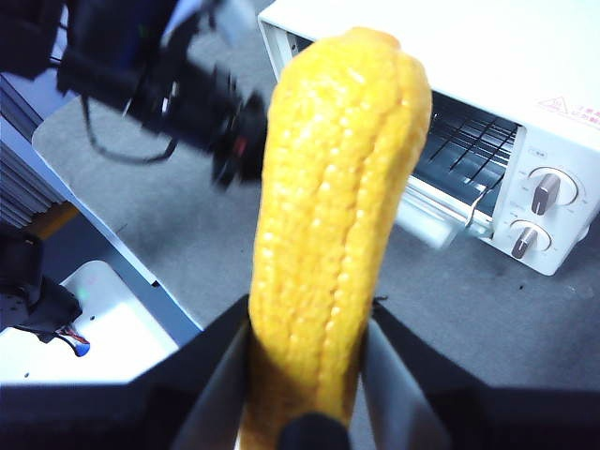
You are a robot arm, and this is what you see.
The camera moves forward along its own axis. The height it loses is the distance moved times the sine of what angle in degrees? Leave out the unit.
56

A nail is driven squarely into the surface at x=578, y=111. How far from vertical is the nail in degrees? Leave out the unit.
1

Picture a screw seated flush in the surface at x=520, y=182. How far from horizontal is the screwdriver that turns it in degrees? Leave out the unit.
1

